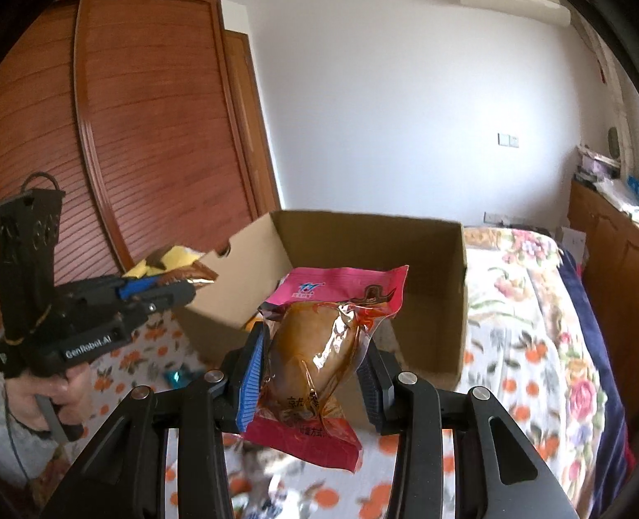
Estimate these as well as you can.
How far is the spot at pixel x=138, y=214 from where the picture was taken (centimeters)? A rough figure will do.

about 69cm

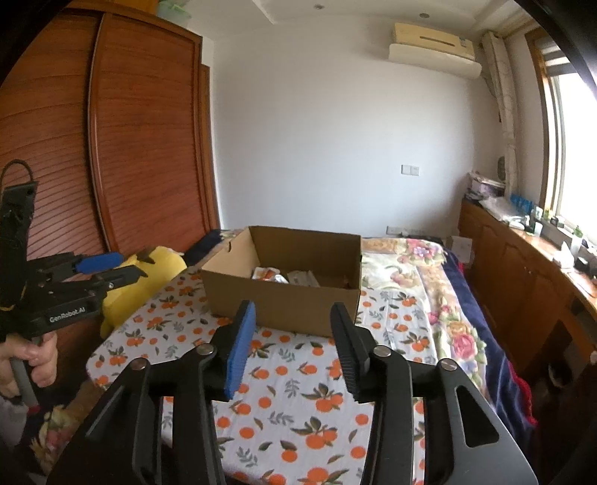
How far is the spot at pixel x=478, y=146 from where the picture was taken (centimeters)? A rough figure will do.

about 148cm

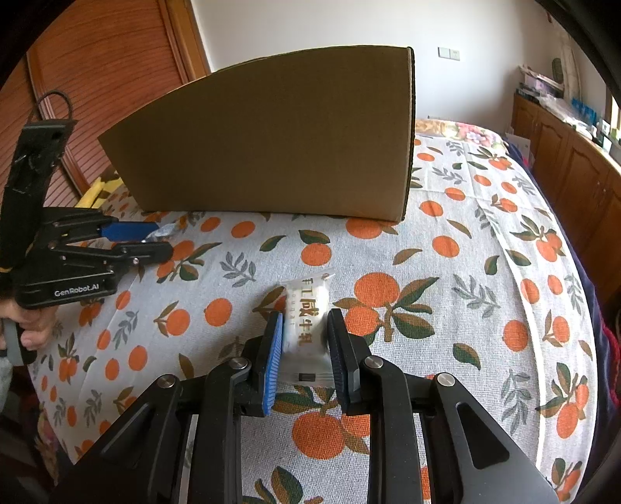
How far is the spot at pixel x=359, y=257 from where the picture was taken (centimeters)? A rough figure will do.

about 15cm

